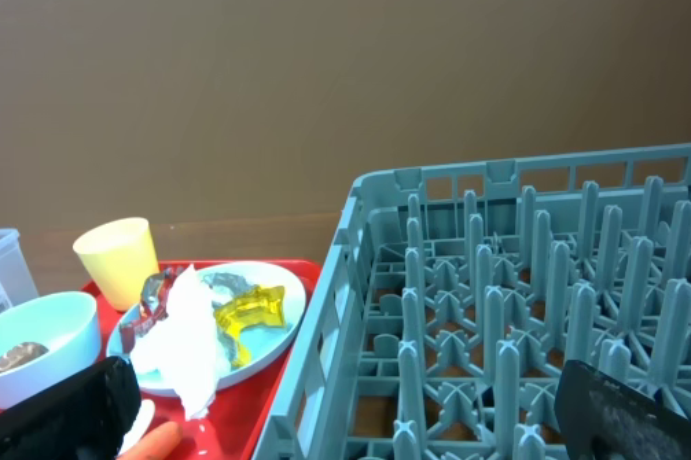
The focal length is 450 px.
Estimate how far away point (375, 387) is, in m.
0.329
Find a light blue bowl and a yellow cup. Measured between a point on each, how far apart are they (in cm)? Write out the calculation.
Light blue bowl: pixel (52, 322), depth: about 42.6 cm
Yellow cup: pixel (114, 247), depth: about 43.9 cm
Difference in the image plane: about 8.9 cm
Depth difference = 43.9 - 42.6 = 1.3 cm
Distance = sqrt(difference in the image plane^2 + depth difference^2) = sqrt(8.9^2 + 1.3^2) = 9.0 cm
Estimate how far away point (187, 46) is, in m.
0.593
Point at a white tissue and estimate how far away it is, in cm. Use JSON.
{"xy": [180, 349], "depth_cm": 34.0}
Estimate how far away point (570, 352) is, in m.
0.294
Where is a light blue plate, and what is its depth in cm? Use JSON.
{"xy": [267, 341], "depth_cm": 38.3}
